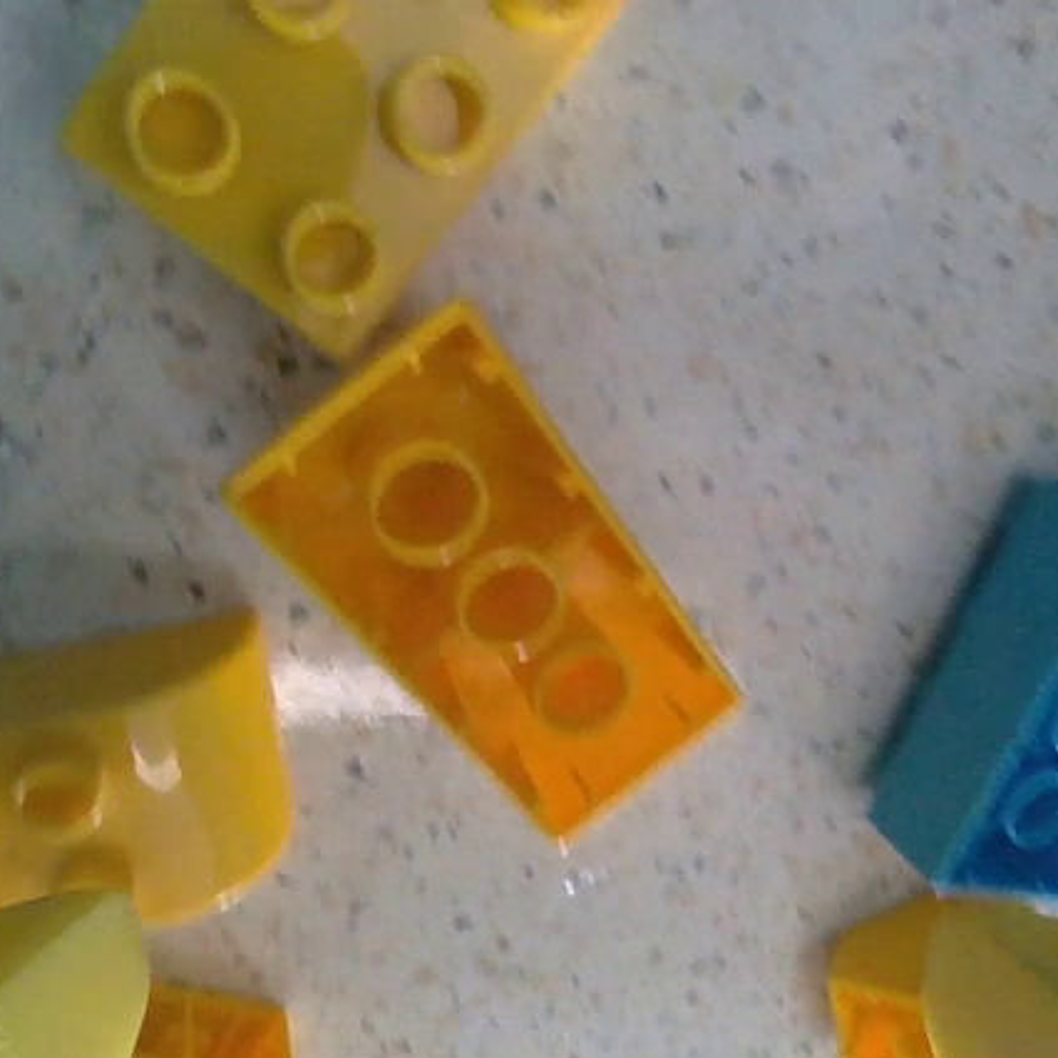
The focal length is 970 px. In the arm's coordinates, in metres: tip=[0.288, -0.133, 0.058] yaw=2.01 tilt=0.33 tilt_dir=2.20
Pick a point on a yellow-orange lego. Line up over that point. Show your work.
Yellow-orange lego: pixel (311, 137)
Spot straight below the gripper: (420, 700)
Offset right in the image ≈ -0.012 m
Offset up in the image ≈ 0.072 m
Image right, in the arm's axes = (cos(yaw), sin(yaw)) = (cos(2.01), sin(2.01)) = (-0.425, 0.905)
Image up, in the arm's axes = (-sin(yaw), cos(yaw)) = (-0.905, -0.425)
Move = offset right * image right + offset up * image up = -0.012 * (-0.425, 0.905) + 0.072 * (-0.905, -0.425) = (-0.060, -0.041) m
Target = tip + move = (0.288, -0.133) + (-0.060, -0.041) = (0.228, -0.174) m
Distance to move = sqrt((-0.060)^2 + (-0.041)^2) = 0.073 m
Lined up to begin with (within 0.02 m)? 0.073 >= 0.02, so no
